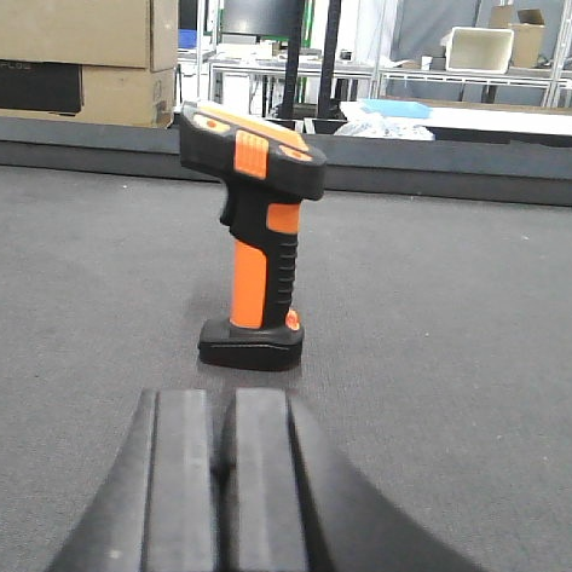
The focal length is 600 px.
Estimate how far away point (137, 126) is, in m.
0.93
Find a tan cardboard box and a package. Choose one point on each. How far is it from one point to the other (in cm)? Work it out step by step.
Tan cardboard box: pixel (105, 33), depth ≈ 91.0 cm
Package: pixel (108, 96), depth ≈ 95.8 cm
Difference across the image ≈ 8.1 cm
Depth difference = 95.8 - 91.0 = 4.8 cm
Total distance = √(difference across the image² + depth difference²) = √(8.1² + 4.8²) = 9.4 cm
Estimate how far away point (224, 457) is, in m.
0.09
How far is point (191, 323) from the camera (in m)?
0.51
